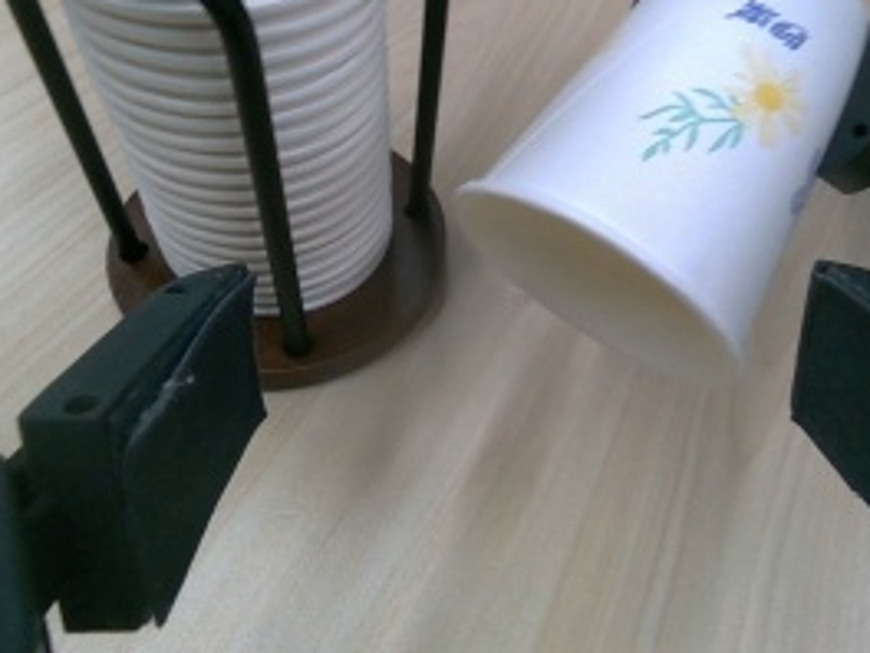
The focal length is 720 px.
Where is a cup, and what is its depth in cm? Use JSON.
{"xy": [631, 212], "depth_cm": 12.4}
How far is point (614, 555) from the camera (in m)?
0.187
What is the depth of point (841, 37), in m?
0.145
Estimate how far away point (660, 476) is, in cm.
20.3
